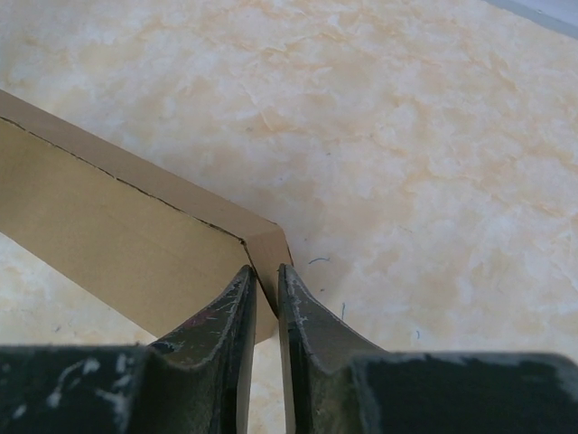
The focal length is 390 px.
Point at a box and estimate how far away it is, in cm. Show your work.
Position in the image: (145, 239)
Edges: (47, 262), (106, 142)
Apparent size = sqrt((106 - 47)^2 + (262 - 142)^2) = 134 px
Real size: about 7.1 cm
Distance from the camera = focal length * real size / apparent size = 390 * 7.1 / 134 = 20.7 cm
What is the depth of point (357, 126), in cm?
39.9
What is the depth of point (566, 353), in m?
0.323
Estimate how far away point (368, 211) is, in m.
0.374
